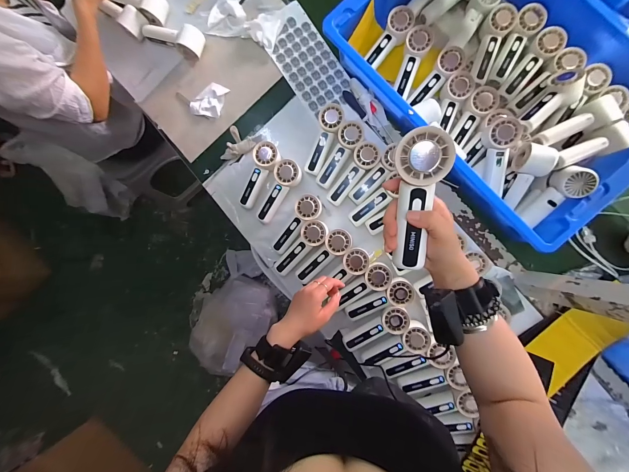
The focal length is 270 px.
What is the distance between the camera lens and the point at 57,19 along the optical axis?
79.2cm

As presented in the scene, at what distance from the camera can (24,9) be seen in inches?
25.84

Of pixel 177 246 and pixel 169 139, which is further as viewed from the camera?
pixel 177 246

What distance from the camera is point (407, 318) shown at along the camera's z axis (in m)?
0.580

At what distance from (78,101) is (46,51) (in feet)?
0.354

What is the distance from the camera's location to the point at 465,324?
33.7 cm

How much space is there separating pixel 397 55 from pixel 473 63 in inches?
6.86

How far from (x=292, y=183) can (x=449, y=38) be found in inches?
20.02

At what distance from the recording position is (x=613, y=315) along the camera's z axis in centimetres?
40.5

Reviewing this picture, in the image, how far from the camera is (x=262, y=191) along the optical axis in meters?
0.650

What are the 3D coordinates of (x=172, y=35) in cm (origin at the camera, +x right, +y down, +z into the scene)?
(-36.4, -51.3, 68.4)

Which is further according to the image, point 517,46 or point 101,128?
point 101,128

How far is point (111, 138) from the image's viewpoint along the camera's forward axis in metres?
0.833

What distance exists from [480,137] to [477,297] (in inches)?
16.69

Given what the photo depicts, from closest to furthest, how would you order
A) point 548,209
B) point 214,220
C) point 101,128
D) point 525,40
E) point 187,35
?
point 548,209
point 525,40
point 187,35
point 101,128
point 214,220

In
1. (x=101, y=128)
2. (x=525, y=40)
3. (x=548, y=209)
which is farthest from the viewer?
(x=101, y=128)

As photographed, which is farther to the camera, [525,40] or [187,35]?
[187,35]

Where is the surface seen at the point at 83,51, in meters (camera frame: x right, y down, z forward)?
(-0.549, -0.438, 0.634)

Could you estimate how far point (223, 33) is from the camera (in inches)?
27.44

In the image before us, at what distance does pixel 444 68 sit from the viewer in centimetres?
59.2

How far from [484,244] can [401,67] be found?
44.9 centimetres

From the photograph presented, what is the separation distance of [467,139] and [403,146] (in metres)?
0.434

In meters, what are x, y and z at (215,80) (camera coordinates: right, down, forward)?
(-0.259, -0.404, 0.694)
